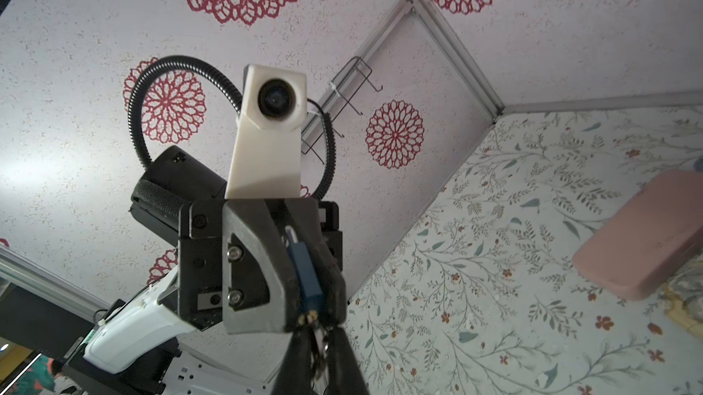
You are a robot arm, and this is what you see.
Prompt: How far is the fingertip position from the pink box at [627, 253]?
Response: 43.2 centimetres

